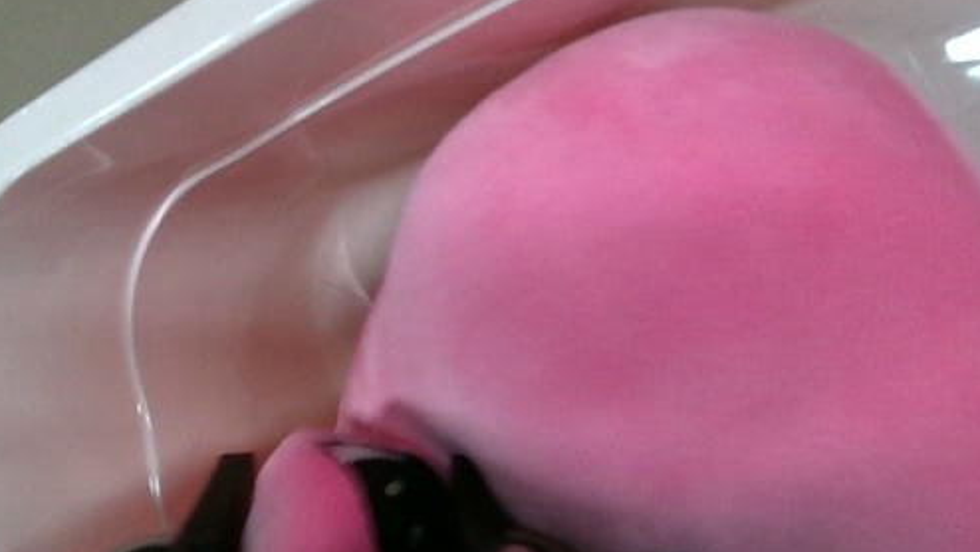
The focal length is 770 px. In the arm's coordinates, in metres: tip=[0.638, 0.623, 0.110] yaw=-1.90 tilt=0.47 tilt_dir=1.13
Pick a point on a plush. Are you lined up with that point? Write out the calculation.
Plush: pixel (707, 294)
Going straight down, the gripper lands at: (512, 372)
Error right in the picture ≈ 0.068 m
Error up in the picture ≈ 0.043 m
Picture right, in the arm's axes = (cos(yaw), sin(yaw)) = (cos(-1.90), sin(-1.90)) = (-0.323, -0.946)
Picture up, in the arm's axes = (-sin(yaw), cos(yaw)) = (0.946, -0.323)
Move = error right × picture right + error up × picture up = 0.068 × (-0.323, -0.946) + 0.043 × (0.946, -0.323) = (0.019, -0.078) m
New position = tip + move = (0.638, 0.623) + (0.019, -0.078) = (0.657, 0.545) m
Distance to move = √(0.019² + (-0.078)²) = 0.080 m
Lined up (within 0.02 m)? 0.080 ≥ 0.02, so no
